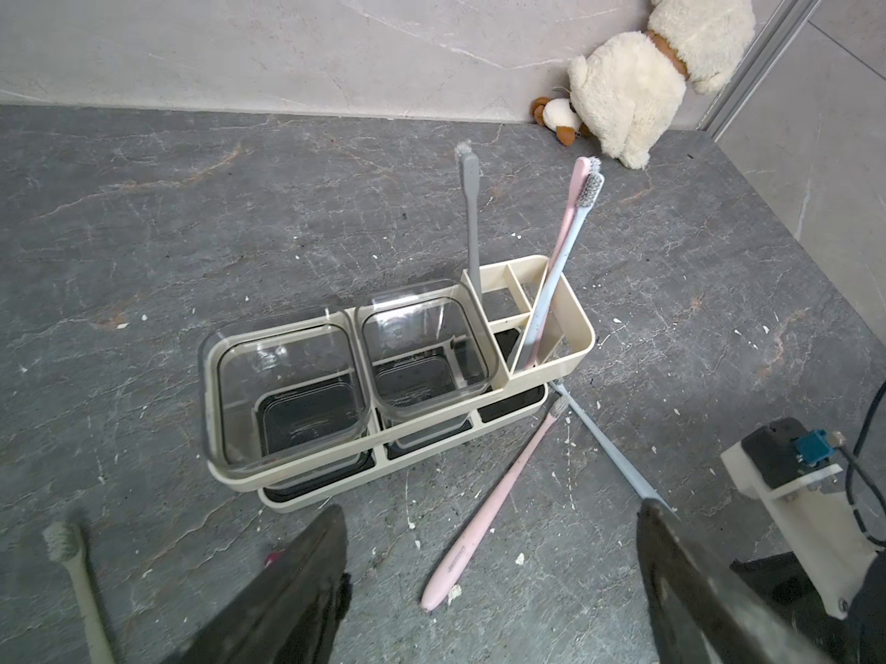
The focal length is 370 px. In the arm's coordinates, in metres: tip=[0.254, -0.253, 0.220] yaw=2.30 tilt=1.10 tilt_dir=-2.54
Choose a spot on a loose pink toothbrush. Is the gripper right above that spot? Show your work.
Loose pink toothbrush: at (480, 517)
Going straight down, the gripper lands at: (424, 575)
Error right in the picture ≈ 0.038 m
Error up in the picture ≈ 0.035 m
Picture right, in the arm's axes = (cos(yaw), sin(yaw)) = (cos(2.30), sin(2.30)) = (-0.666, 0.746)
Picture up, in the arm's axes = (-sin(yaw), cos(yaw)) = (-0.746, -0.666)
Move = error right × picture right + error up × picture up = 0.038 × (-0.666, 0.746) + 0.035 × (-0.746, -0.666) = (-0.051, 0.005) m
Goal = tip + move = (0.254, -0.253) + (-0.051, 0.005) = (0.203, -0.248) m
Distance to move = √((-0.051)² + 0.005²) = 0.051 m
Lined up (within 0.02 m)? 0.051 ≥ 0.02, so no
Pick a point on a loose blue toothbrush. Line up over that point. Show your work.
Loose blue toothbrush: at (621, 461)
Going straight down, the gripper lands at: (424, 575)
Error right in the picture ≈ 0.166 m
Error up in the picture ≈ 0.082 m
Picture right, in the arm's axes = (cos(yaw), sin(yaw)) = (cos(2.30), sin(2.30)) = (-0.666, 0.746)
Picture up, in the arm's axes = (-sin(yaw), cos(yaw)) = (-0.746, -0.666)
Move = error right × picture right + error up × picture up = 0.166 × (-0.666, 0.746) + 0.082 × (-0.746, -0.666) = (-0.172, 0.069) m
Goal = tip + move = (0.254, -0.253) + (-0.172, 0.069) = (0.082, -0.184) m
Distance to move = √((-0.172)² + 0.069²) = 0.185 m
Lined up to begin with (within 0.02 m)? 0.185 ≥ 0.02, so no
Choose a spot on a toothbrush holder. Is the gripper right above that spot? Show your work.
Toothbrush holder: at (581, 336)
Going straight down, the gripper lands at: (424, 575)
Error right in the picture ≈ 0.090 m
Error up in the picture ≈ 0.133 m
Picture right, in the arm's axes = (cos(yaw), sin(yaw)) = (cos(2.30), sin(2.30)) = (-0.666, 0.746)
Picture up, in the arm's axes = (-sin(yaw), cos(yaw)) = (-0.746, -0.666)
Move = error right × picture right + error up × picture up = 0.090 × (-0.666, 0.746) + 0.133 × (-0.746, -0.666) = (-0.159, -0.021) m
Goal = tip + move = (0.254, -0.253) + (-0.159, -0.021) = (0.095, -0.274) m
Distance to move = √((-0.159)² + (-0.021)²) = 0.160 m
Lined up (within 0.02 m)? 0.160 ≥ 0.02, so no
